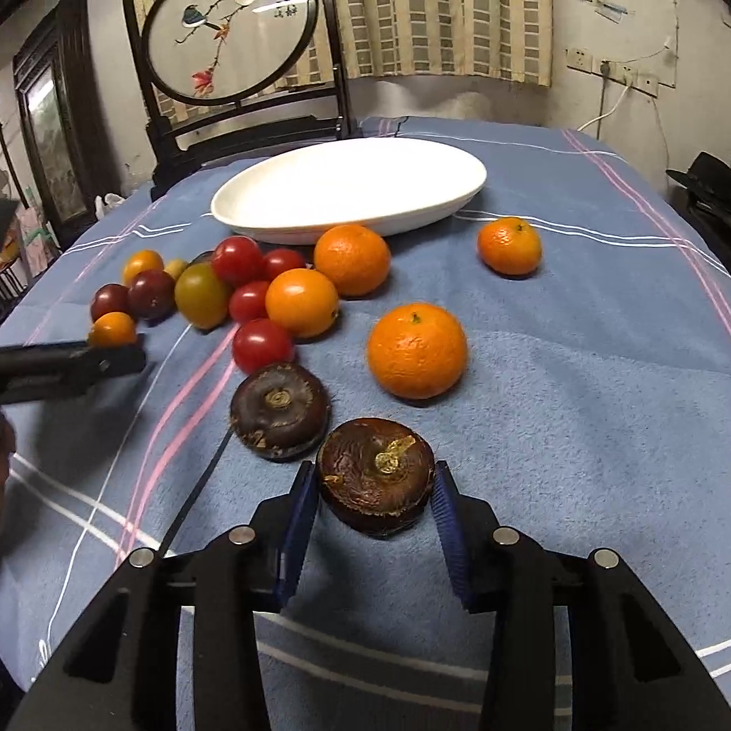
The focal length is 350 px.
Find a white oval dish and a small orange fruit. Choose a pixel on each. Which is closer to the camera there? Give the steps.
White oval dish: at (384, 184), depth ≈ 30.9 cm
Small orange fruit: at (418, 343), depth ≈ 13.7 cm
Depths: 13.7 < 30.9
Answer: small orange fruit
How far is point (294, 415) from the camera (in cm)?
13.6
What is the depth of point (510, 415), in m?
0.144
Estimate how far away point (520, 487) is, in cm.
12.4
